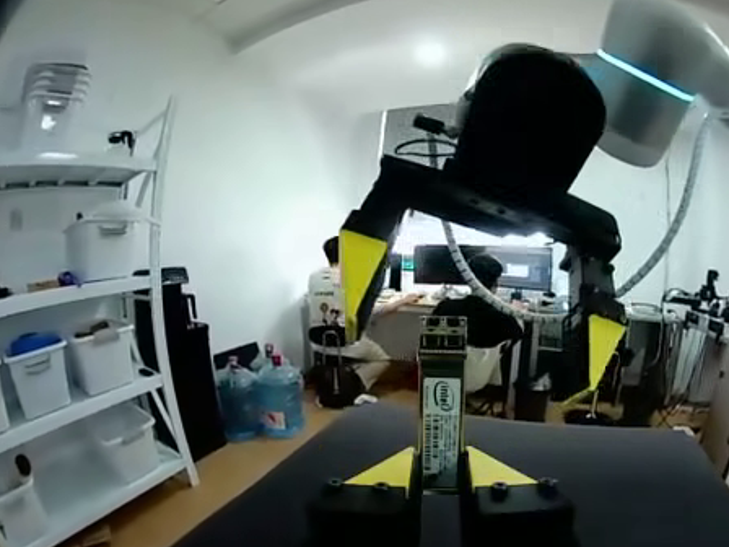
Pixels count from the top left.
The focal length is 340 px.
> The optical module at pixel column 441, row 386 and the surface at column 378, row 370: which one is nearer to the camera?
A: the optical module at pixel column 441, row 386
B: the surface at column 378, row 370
A: the optical module at pixel column 441, row 386
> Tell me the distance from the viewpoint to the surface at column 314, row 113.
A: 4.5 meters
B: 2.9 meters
B: 2.9 meters
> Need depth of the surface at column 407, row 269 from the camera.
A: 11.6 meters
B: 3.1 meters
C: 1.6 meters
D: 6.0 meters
B: 3.1 meters
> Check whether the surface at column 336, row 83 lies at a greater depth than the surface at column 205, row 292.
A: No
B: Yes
B: Yes
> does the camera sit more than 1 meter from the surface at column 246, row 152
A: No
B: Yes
B: Yes
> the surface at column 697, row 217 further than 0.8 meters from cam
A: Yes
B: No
A: Yes
